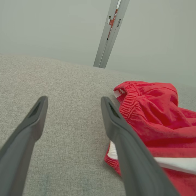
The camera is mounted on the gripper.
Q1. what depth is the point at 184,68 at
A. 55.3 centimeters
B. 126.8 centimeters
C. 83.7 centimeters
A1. C

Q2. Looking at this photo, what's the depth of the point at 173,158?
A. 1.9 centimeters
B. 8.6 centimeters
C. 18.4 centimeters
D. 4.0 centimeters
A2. C

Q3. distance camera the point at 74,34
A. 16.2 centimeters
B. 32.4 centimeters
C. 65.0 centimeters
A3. C

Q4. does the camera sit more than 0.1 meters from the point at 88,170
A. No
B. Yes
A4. B

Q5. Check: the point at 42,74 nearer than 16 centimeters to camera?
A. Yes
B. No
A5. B

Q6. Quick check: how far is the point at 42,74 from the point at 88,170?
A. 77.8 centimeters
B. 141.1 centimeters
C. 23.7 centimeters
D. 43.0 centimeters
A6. C

